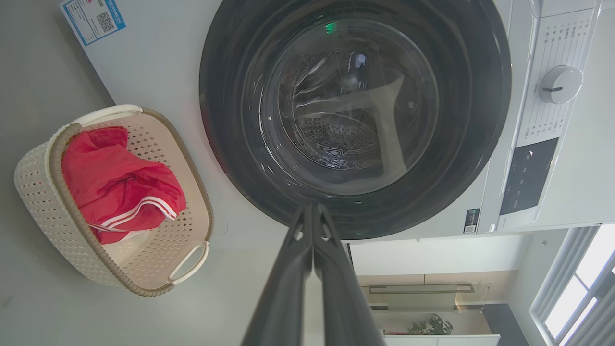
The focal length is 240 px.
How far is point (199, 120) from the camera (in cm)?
32.5
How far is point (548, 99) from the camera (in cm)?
26.6
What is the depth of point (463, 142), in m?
0.297
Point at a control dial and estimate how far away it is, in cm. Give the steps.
Pixel: (559, 84)
Endpoints: (557, 104), (564, 65)
Apparent size = √((564 - 557)² + (104 - 65)²) = 40 px
Real size ≈ 4.4 cm
Depth = focal length · real size / apparent size = 240 · 4.4 / 40 = 26.4 cm
